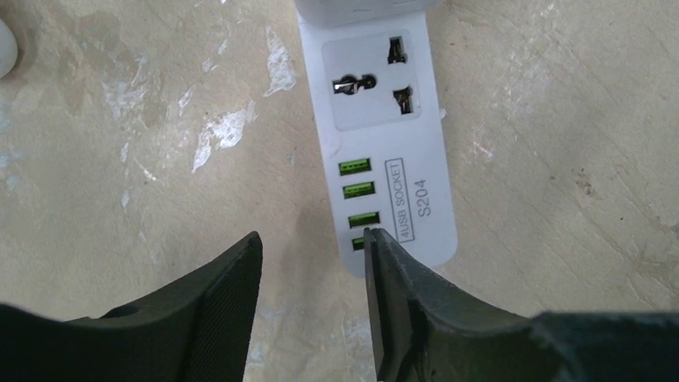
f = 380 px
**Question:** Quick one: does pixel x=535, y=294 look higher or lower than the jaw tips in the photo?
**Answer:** lower

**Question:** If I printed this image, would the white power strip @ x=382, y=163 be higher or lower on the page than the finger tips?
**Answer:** higher

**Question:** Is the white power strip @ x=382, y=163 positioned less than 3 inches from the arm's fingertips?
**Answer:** yes

